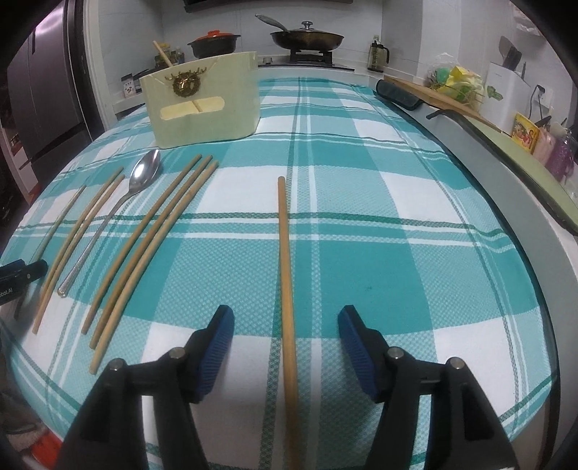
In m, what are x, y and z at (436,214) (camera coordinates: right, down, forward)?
(0.144, -0.034, 0.175)

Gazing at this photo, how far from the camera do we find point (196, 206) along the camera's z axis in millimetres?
185

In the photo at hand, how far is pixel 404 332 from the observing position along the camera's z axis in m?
0.111

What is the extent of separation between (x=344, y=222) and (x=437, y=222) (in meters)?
0.094

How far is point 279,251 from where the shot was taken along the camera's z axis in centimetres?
15.2

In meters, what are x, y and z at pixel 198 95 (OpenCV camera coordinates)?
(-0.111, -0.196, 0.217)

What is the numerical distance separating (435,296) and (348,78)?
76.1 cm

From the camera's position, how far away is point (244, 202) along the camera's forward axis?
185 mm

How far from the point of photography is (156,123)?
0.242 meters

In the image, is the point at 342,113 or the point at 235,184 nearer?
the point at 235,184

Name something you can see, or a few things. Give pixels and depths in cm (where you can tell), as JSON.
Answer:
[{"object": "lidded pan", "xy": [306, 38]}, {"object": "wooden board", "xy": [444, 99]}, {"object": "metal spoon", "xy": [145, 174], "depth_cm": 20.7}, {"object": "cream utensil holder", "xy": [206, 104], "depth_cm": 22.9}]

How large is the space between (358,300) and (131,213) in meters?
0.219

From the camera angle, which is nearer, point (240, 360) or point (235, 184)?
point (240, 360)

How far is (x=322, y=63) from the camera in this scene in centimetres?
67.3

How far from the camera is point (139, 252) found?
0.489 feet

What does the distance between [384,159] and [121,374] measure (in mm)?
299

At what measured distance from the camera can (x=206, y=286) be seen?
134 mm

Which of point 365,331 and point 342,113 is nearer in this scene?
point 365,331
